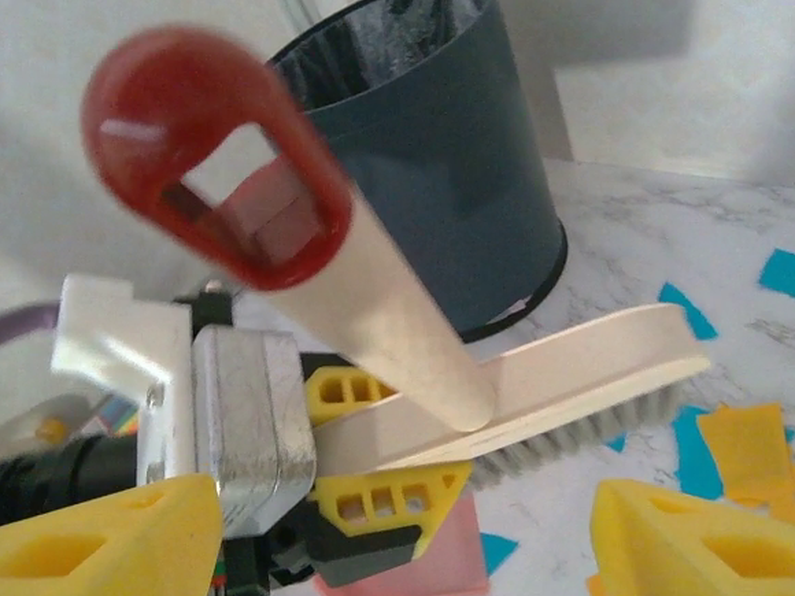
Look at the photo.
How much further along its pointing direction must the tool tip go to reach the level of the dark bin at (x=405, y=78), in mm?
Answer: 309 mm
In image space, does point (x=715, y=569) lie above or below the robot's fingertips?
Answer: below
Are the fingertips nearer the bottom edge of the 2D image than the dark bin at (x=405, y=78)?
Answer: yes
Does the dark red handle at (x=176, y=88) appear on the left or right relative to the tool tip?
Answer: left
